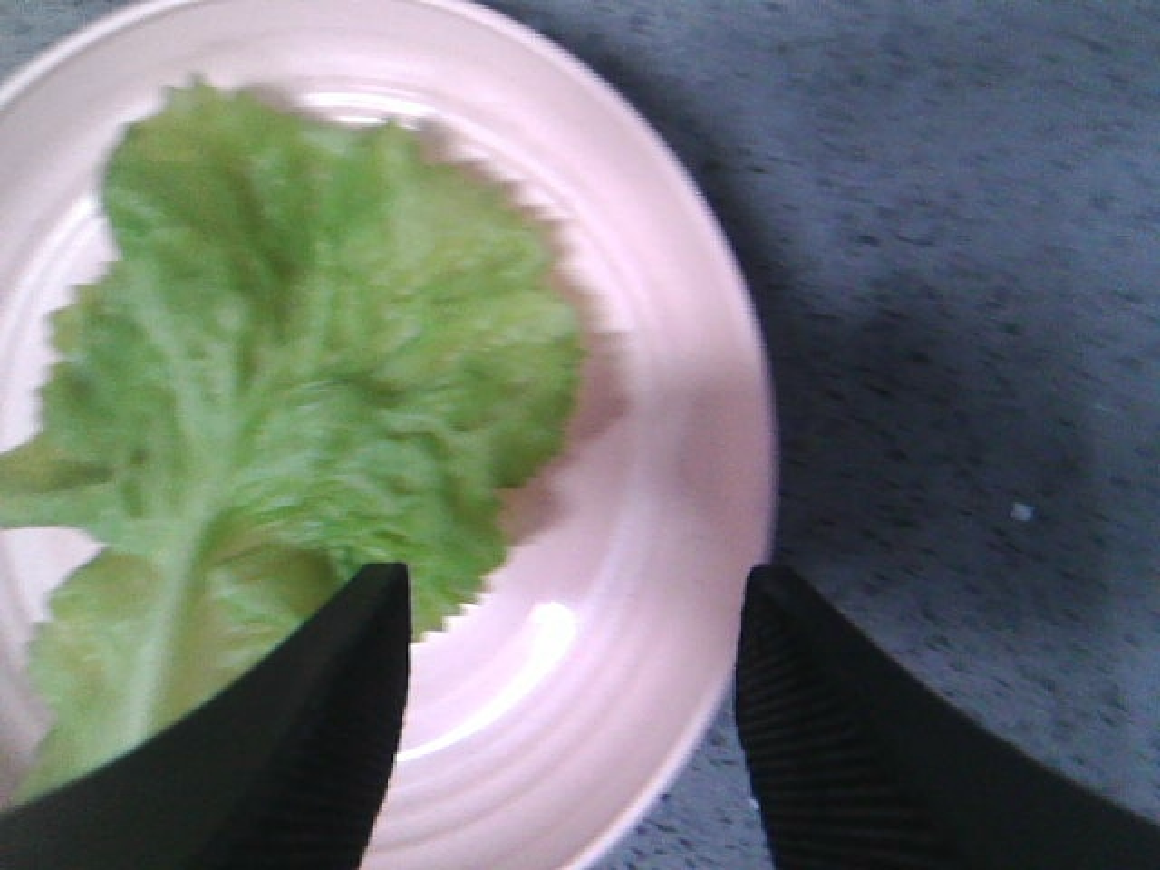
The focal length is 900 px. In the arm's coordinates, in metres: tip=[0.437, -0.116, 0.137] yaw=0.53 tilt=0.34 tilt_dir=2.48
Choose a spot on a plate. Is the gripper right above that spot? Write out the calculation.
Plate: at (537, 751)
Going straight down, the gripper lands at: (618, 528)
Offset right in the image ≈ -0.015 m
Offset up in the image ≈ -0.048 m
Image right, in the arm's axes = (cos(yaw), sin(yaw)) = (cos(0.53), sin(0.53)) = (0.863, 0.506)
Image up, in the arm's axes = (-sin(yaw), cos(yaw)) = (-0.506, 0.863)
Move = offset right × image right + offset up × image up = -0.015 × (0.863, 0.506) + (-0.048) × (-0.506, 0.863) = (0.011, -0.049) m
Target = tip + move = (0.437, -0.116) + (0.011, -0.049) = (0.448, -0.165) m
Distance to move = √(0.011² + (-0.049)²) = 0.050 m
Lined up (within 0.02 m)? 0.050 ≥ 0.02, so no
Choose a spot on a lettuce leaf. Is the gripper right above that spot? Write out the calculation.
Lettuce leaf: at (316, 363)
Going straight down, the gripper lands at: (618, 528)
Offset right in the image ≈ -0.064 m
Offset up in the image ≈ 0.035 m
Image right, in the arm's axes = (cos(yaw), sin(yaw)) = (cos(0.53), sin(0.53)) = (0.863, 0.506)
Image up, in the arm's axes = (-sin(yaw), cos(yaw)) = (-0.506, 0.863)
Move = offset right × image right + offset up × image up = -0.064 × (0.863, 0.506) + 0.035 × (-0.506, 0.863) = (-0.073, -0.002) m
Target = tip + move = (0.437, -0.116) + (-0.073, -0.002) = (0.364, -0.118) m
Distance to move = √((-0.073)² + (-0.002)²) = 0.073 m
Lined up (within 0.02 m)? 0.073 ≥ 0.02, so no
